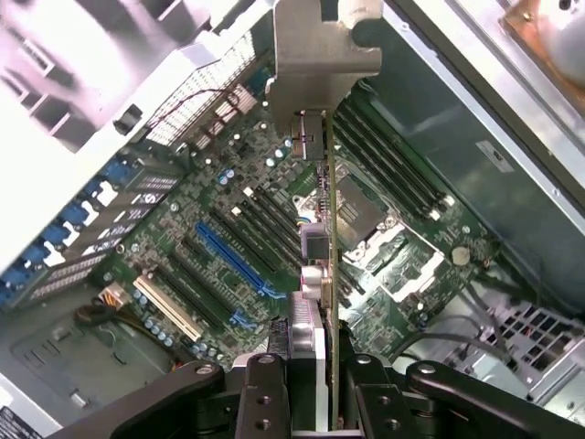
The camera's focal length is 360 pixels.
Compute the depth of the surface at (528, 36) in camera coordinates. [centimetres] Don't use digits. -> thirty-eight centimetres
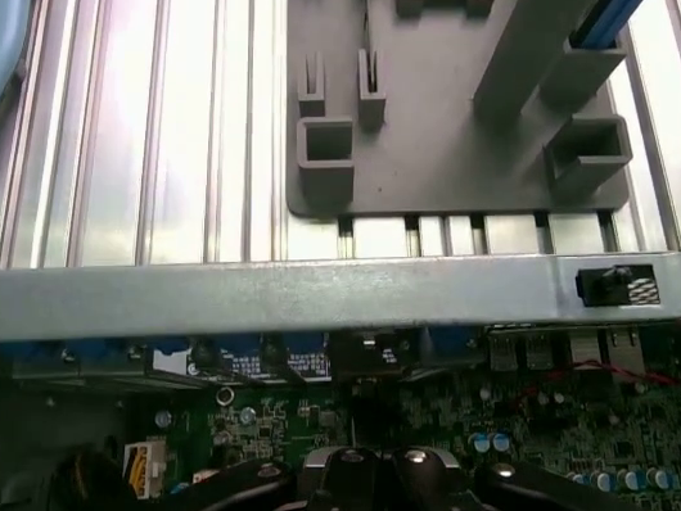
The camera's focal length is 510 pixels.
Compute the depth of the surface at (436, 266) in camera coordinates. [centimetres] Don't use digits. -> twelve centimetres
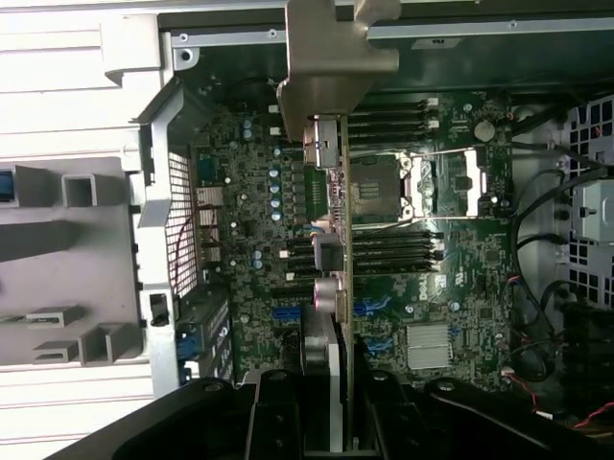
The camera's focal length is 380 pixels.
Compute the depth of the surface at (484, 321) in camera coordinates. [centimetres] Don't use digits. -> thirty-eight centimetres
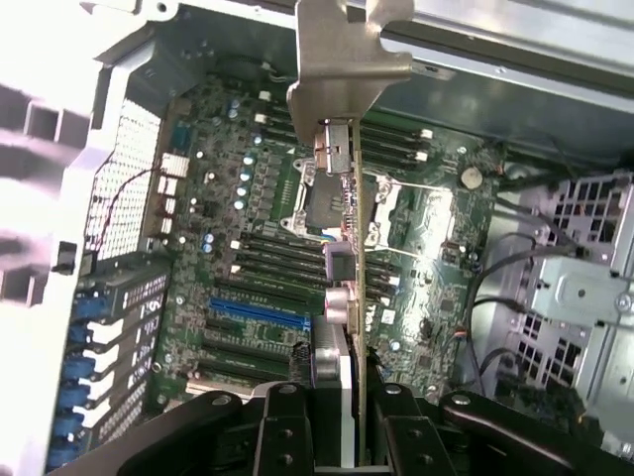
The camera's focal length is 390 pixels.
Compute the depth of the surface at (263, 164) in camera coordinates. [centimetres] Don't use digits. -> thirty-six centimetres
